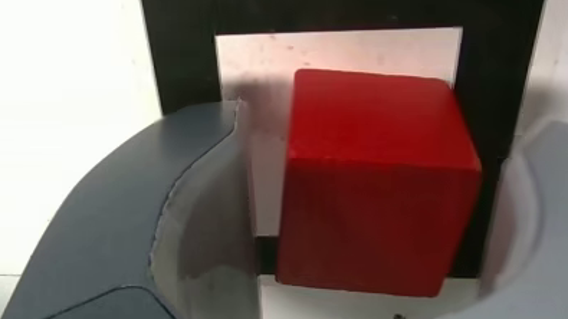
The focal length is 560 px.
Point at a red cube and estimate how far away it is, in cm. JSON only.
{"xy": [381, 173], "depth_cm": 11.8}
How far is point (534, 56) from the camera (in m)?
0.138
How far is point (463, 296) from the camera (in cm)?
18.8
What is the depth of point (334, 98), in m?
0.137
